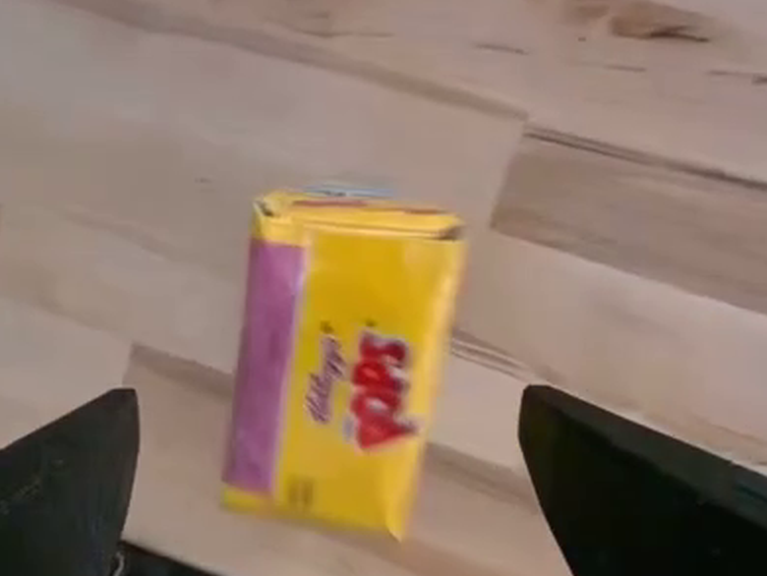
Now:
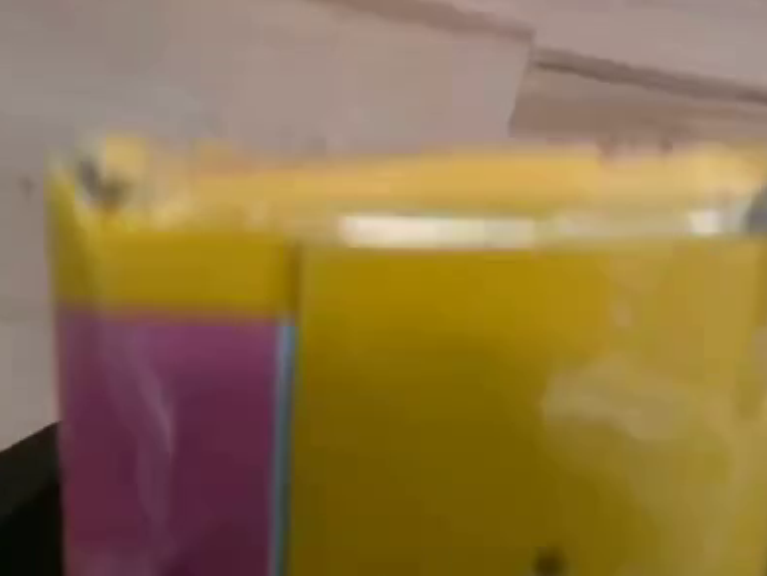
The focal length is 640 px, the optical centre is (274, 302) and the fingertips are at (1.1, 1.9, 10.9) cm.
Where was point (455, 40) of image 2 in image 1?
[476, 115]
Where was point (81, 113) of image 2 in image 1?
[242, 142]
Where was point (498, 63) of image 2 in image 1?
[501, 132]
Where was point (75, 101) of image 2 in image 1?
[240, 136]
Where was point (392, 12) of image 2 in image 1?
[438, 96]
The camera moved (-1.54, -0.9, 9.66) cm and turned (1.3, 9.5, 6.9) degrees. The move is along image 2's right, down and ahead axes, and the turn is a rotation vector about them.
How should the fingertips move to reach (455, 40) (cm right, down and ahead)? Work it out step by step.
In image 1: (476, 115)
Lens distortion: small
With the camera's turn undone = (476, 115) rotated by (-1.3, -9.5, -6.9) degrees = (342, 121)
Shift in x = 342 - 455 = -113 px
Pixels from centre = 342 - 274 = 68 px
Depth = (focal length * move right - pixels from centre * move ahead) / shift = (640 * (-1.54) - 68 * 9.66) / (-113) = (-985.6 - 656.88) / (-113) = -1642.48 / (-113) = 14.5 cm
Right of the camera = (x - centre x) * depth / focal length = (455 - 274) * 14.5 / 640 = 4.1 cm
Down from the camera = (y - centre y) * depth / focal length = (40 - 302) * 14.5 / 640 = -5.9 cm
From the fingertips = (right, down, depth) - fingertips = (4.1, -5.9, 14.5) - (1.1, 1.9, 10.9) = (3.0, -7.8, 3.6) cm
Would the fingertips close on that exact spot? no
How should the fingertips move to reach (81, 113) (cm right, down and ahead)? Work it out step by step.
In image 1: (242, 142)
Lens distortion: small
With the camera's turn undone = (242, 142) rotated by (-1.3, -9.5, -6.9) degrees = (116, 165)
Shift in y = 165 - 113 = 52 px
Pixels from centre = 165 - 302 = -137 px
Depth = (focal length * move down - pixels from centre * move ahead) / shift = (640 * (-0.9) - (-137) * 9.66) / 52 = (-576 - (-1323.42)) / 52 = 747.42 / 52 = 14.4 cm
Right of the camera = (x - centre x) * depth / focal length = (81 - 274) * 14.4 / 640 = -4.3 cm
Down from the camera = (y - centre y) * depth / focal length = (113 - 302) * 14.4 / 640 = -4.3 cm
From the fingertips = (right, down, depth) - fingertips = (-4.3, -4.3, 14.4) - (1.1, 1.9, 10.9) = (-5.4, -6.2, 3.5) cm
Would the fingertips close on that exact spot? no
